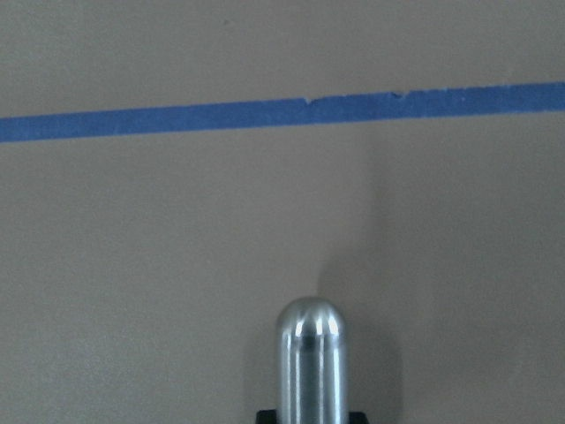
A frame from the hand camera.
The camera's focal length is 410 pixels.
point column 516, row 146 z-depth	145 millimeters
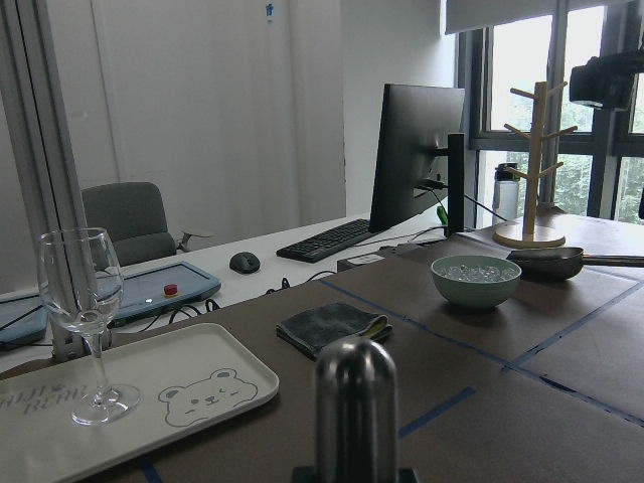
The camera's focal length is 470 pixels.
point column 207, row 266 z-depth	1323 millimeters
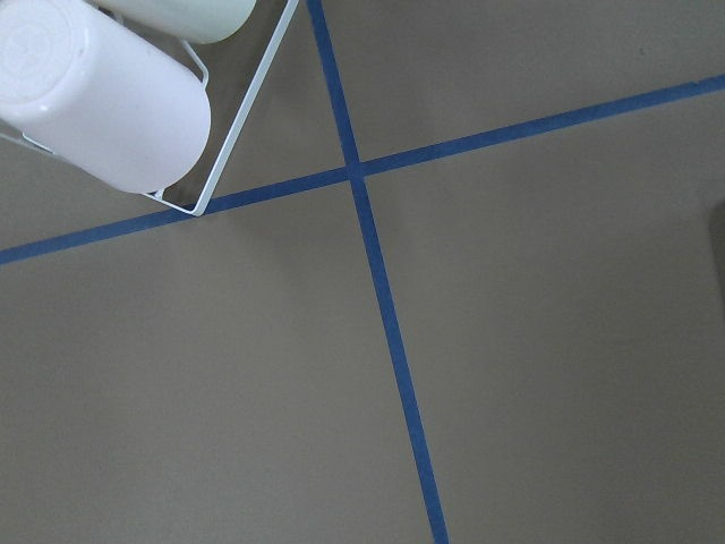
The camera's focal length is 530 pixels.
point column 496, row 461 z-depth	355 millimeters
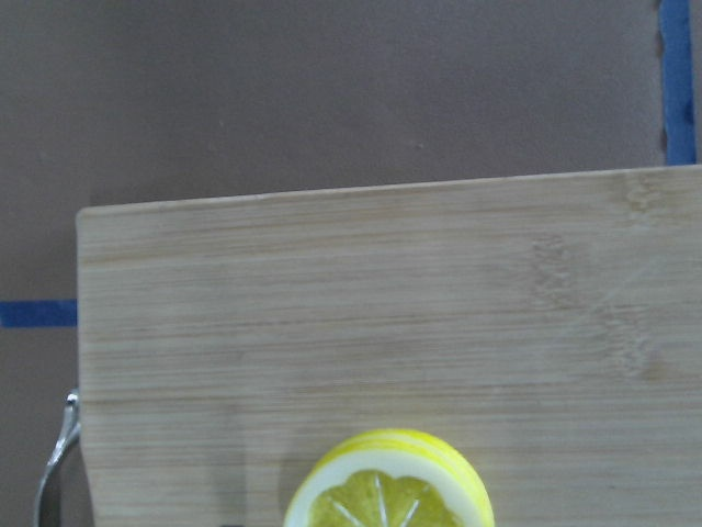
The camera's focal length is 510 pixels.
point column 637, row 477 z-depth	163 millimeters
